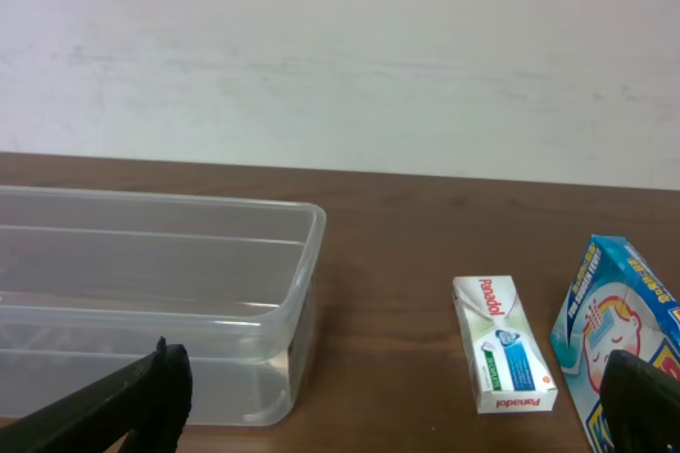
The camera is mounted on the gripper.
Query: hmm, the white Panadol box seen at 515,386... left of my hand or right?
Result: right
Query: Is the separation between the container seen at 123,268 and the tool tip below 40 cm?
Result: yes
Query: please estimate depth for the white Panadol box seen at 515,386
Round it.
Result: 27 cm
Query: Do the fingers need to come up or go down in the wrist cam's view to aim at the white Panadol box seen at 515,386?
Result: down
